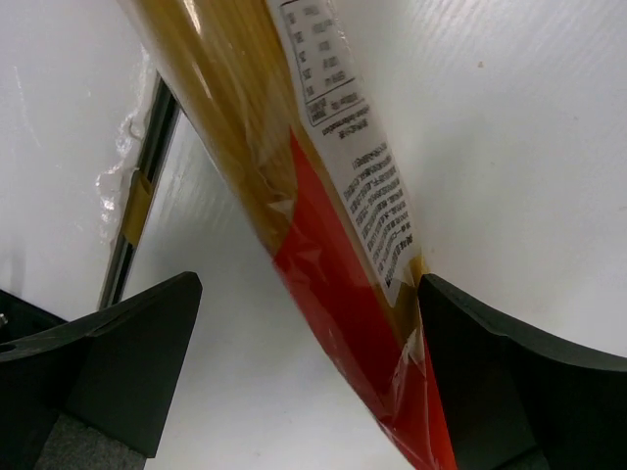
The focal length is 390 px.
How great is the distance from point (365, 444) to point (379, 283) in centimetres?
16.7

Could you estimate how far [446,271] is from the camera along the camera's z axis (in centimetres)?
17.4

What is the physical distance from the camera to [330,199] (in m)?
0.110

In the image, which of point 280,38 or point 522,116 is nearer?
point 280,38

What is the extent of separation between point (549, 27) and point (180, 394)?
0.872 feet

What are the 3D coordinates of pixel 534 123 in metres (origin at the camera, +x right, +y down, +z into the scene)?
(0.077, -0.040, 0.139)

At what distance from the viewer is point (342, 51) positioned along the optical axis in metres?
0.117

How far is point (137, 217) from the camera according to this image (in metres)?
0.181

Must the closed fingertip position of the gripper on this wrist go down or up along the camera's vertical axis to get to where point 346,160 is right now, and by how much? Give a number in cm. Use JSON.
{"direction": "up", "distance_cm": 4.1}

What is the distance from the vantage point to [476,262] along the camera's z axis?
6.68 inches

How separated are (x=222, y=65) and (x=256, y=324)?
0.145m

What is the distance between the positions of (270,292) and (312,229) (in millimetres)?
93

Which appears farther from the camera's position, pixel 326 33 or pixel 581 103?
pixel 581 103

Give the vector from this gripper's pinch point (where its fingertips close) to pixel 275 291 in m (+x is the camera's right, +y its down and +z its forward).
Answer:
(-0.017, 0.011, 0.044)

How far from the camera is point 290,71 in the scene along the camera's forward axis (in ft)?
0.329

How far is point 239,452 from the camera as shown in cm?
26.7

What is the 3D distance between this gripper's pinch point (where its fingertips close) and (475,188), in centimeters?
7.7

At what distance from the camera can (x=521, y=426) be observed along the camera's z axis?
2.85 inches

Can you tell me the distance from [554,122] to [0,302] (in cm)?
28.8

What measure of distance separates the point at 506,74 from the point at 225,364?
202 mm

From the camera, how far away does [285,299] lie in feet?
0.640

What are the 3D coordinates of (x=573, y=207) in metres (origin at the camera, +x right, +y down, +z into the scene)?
(0.100, -0.010, 0.152)

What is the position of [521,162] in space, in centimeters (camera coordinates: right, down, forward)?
(7.6, -2.7, 14.6)

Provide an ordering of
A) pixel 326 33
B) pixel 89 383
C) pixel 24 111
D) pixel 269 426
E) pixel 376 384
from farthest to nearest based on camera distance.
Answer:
1. pixel 269 426
2. pixel 24 111
3. pixel 376 384
4. pixel 326 33
5. pixel 89 383

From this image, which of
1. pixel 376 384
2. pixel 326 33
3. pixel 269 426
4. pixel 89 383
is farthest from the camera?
pixel 269 426

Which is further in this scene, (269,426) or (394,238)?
(269,426)

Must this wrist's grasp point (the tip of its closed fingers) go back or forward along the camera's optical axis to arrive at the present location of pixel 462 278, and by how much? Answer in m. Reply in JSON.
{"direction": "forward", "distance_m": 0.026}
